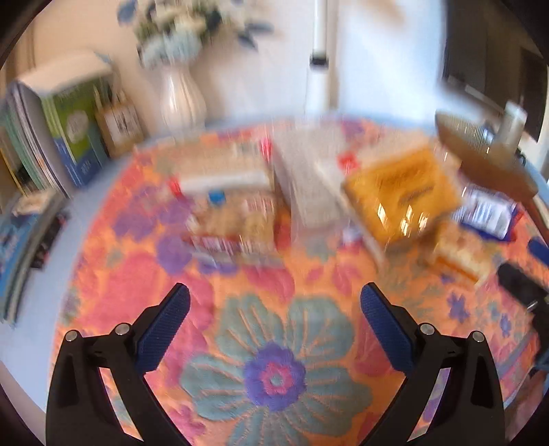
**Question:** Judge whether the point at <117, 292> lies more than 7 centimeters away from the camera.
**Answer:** Yes

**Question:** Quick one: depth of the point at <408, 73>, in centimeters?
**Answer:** About 34.7 centimeters

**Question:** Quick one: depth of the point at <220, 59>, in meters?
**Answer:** About 0.323 meters

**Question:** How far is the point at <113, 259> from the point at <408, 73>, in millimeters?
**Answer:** About 686 millimeters

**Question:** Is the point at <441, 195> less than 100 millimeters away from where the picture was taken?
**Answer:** No

